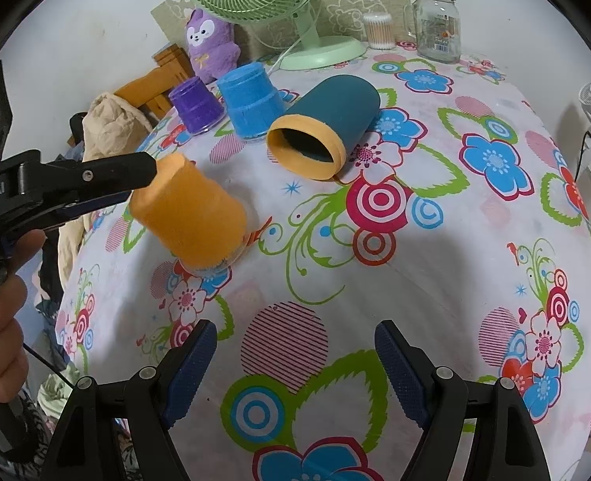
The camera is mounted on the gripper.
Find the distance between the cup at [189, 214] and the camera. 14.1 centimetres.
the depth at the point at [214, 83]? 45.7 centimetres.
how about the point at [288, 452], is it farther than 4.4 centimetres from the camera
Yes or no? Yes.
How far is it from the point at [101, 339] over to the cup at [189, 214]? 21.3 centimetres.
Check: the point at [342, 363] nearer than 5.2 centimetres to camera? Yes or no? No.
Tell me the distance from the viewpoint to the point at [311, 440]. 10.7 centimetres.
